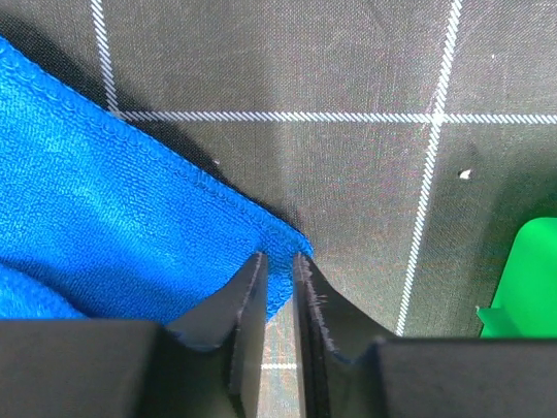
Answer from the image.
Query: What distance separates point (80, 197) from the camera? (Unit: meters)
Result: 0.134 metres.
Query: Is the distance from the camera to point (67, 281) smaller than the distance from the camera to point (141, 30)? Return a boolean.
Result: False
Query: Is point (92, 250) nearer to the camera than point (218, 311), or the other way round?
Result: Point (218, 311).
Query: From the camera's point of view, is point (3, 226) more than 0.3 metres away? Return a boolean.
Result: False
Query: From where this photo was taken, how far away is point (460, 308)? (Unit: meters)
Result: 0.164 metres.
